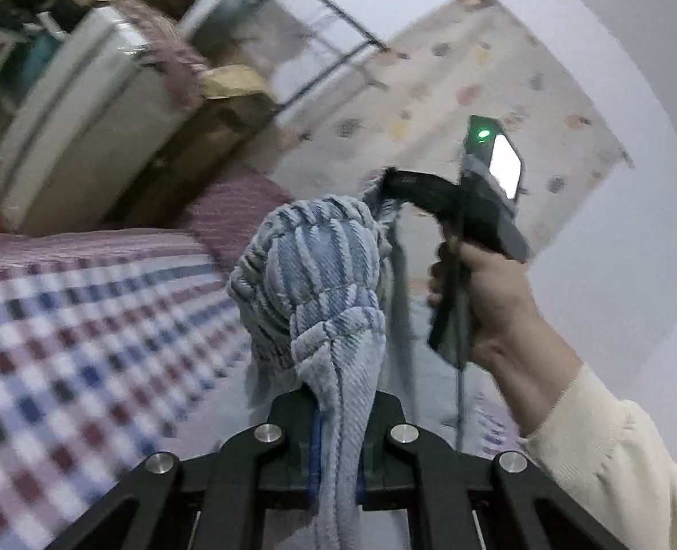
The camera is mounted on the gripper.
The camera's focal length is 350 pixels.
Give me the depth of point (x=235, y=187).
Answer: About 95.9 centimeters.
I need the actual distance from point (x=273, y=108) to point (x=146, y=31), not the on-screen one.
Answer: Straight line: 64.0 centimeters.
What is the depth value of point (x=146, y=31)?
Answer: Maybe 62.4 centimeters.
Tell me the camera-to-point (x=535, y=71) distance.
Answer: Maybe 130.6 centimeters.
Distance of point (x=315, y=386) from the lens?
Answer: Its depth is about 9.2 centimeters.
